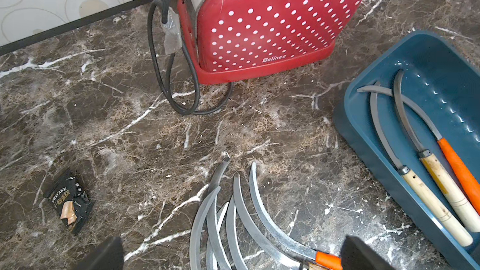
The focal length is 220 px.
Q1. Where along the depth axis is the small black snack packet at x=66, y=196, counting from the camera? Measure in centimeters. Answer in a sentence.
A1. From where the picture was taken, the small black snack packet at x=66, y=196 is about 32.6 centimeters away.

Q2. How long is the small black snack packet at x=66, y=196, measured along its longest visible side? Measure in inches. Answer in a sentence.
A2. The maximum extent of the small black snack packet at x=66, y=196 is roughly 2.9 inches.

